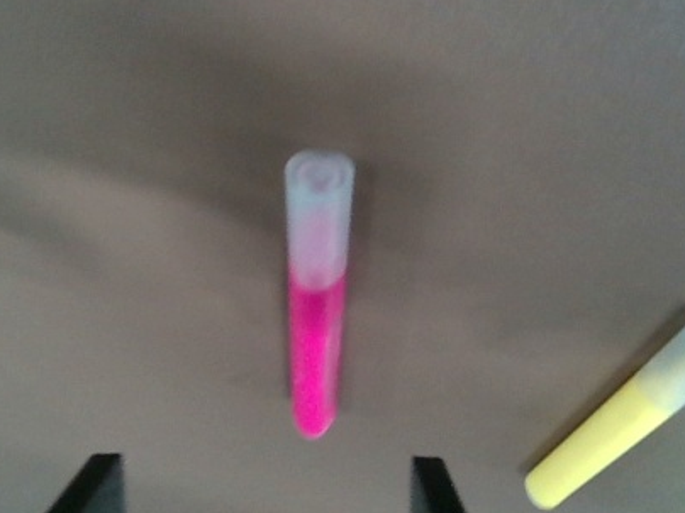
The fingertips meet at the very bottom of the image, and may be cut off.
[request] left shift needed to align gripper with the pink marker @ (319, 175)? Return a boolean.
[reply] False
